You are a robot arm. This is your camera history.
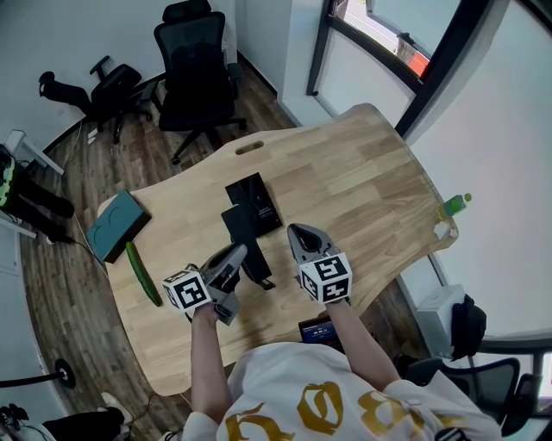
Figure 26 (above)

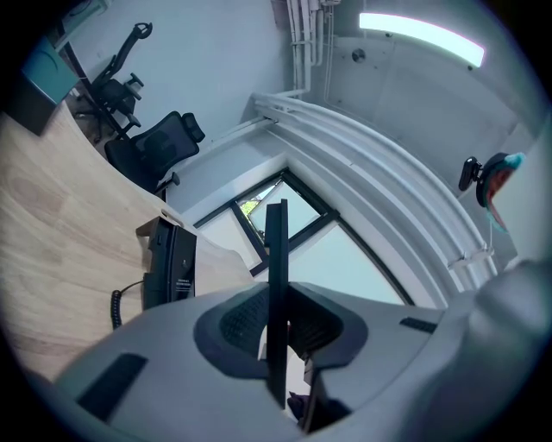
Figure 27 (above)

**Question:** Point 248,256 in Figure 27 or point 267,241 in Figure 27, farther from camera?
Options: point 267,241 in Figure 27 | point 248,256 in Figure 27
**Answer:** point 248,256 in Figure 27

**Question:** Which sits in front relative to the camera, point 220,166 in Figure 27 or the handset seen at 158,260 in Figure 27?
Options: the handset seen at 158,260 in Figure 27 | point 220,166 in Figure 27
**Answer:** the handset seen at 158,260 in Figure 27

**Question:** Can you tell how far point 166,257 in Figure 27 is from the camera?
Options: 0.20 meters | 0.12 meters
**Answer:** 0.20 meters

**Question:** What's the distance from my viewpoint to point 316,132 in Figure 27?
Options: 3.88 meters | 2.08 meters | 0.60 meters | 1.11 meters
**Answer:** 1.11 meters

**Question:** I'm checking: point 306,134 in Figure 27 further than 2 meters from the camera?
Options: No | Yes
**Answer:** No

